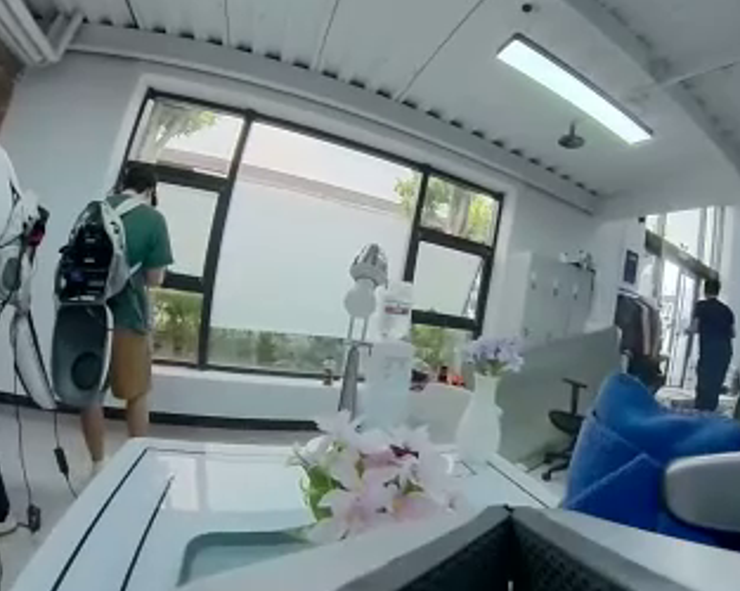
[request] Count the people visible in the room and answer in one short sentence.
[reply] There are two people visible.
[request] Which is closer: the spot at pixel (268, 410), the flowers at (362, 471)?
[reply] the flowers at (362, 471)
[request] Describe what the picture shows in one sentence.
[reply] A bright indoor room with large black-framed windows has a white table holding flowers, a vase and a bottle in the foreground, while people stand in the background.
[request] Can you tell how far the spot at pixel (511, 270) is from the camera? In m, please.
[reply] about 3.27 m
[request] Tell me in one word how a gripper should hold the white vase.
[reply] Gently
